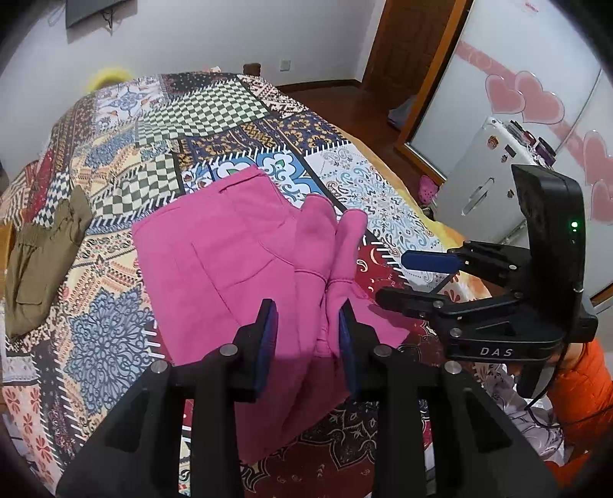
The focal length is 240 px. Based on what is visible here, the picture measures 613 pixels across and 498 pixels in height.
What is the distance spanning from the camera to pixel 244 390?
0.202 feet

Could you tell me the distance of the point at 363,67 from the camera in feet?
5.704

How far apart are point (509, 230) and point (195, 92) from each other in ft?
3.719

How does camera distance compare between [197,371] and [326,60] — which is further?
[326,60]

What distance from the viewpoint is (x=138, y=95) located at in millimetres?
406

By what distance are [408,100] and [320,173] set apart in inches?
65.33

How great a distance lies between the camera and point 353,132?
4.712 ft

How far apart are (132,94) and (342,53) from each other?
6.260 ft

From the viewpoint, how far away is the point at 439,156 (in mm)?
1137

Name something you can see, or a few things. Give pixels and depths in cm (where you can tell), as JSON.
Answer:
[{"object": "bed", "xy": [215, 115], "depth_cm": 40.7}, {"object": "pink pants", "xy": [230, 245]}]

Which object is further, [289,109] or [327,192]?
[289,109]

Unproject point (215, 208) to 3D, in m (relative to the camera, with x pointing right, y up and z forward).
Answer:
(-0.082, 0.033, 0.196)

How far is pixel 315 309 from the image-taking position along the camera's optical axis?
134mm

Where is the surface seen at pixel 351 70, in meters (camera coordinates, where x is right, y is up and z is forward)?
(0.434, 1.723, 1.802)

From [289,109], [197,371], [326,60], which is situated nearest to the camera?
[197,371]

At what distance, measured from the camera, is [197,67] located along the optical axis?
3.361 feet

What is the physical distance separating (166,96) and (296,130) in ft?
1.240

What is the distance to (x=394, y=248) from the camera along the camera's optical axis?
27.3 centimetres
